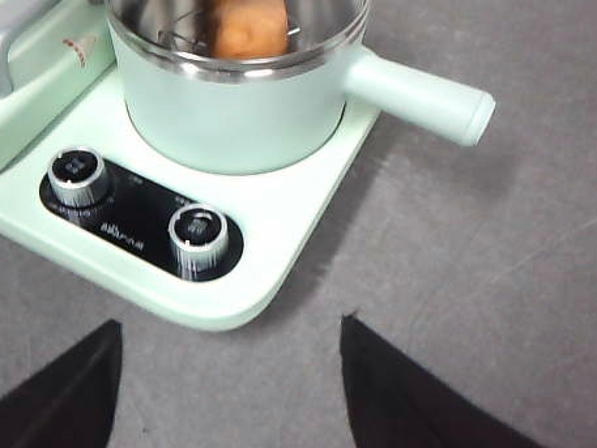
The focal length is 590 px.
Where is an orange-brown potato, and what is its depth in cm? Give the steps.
Position in the image: (247, 18)
Opposite edges: (209, 15), (286, 15)
Span in pixels = 286 − 209 = 77 px
Real span ≈ 4.6 cm
Distance from the camera = focal length × real span ÷ span in pixels = 590 × 4.6 ÷ 77 = 35.2 cm
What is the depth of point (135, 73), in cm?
34.6
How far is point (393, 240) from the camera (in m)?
0.411
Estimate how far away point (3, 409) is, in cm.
8.5
